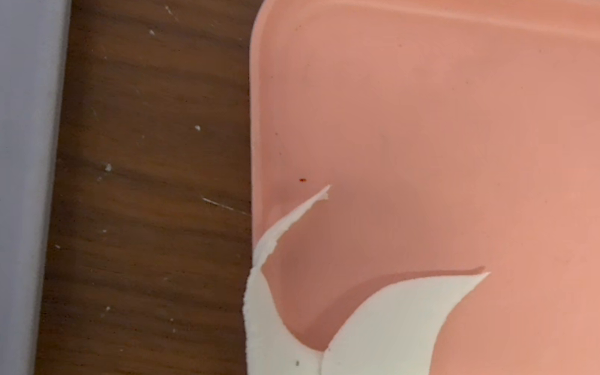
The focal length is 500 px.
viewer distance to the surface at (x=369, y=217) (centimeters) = 18
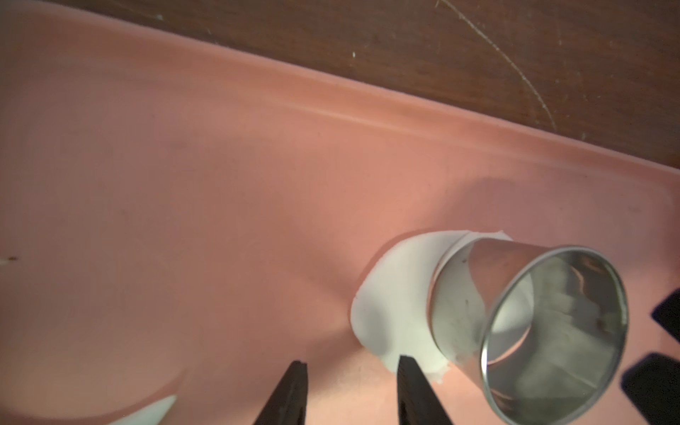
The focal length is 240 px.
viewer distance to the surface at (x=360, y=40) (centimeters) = 11
